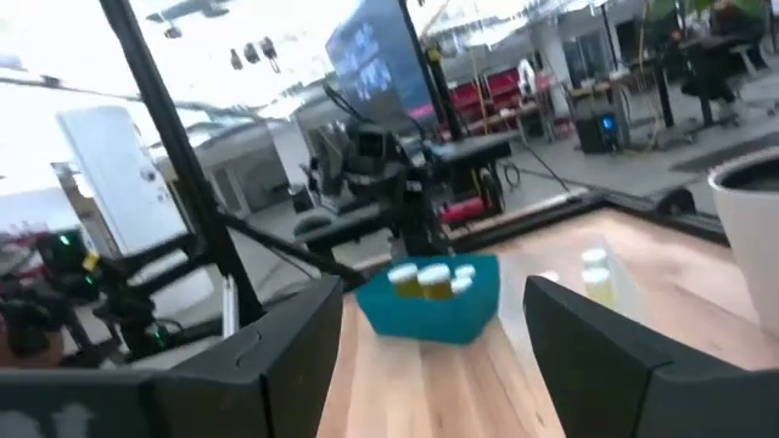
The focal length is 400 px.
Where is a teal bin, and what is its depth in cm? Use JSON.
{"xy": [444, 309], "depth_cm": 46.9}
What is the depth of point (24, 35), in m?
3.090
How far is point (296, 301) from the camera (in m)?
0.090
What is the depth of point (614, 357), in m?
0.064
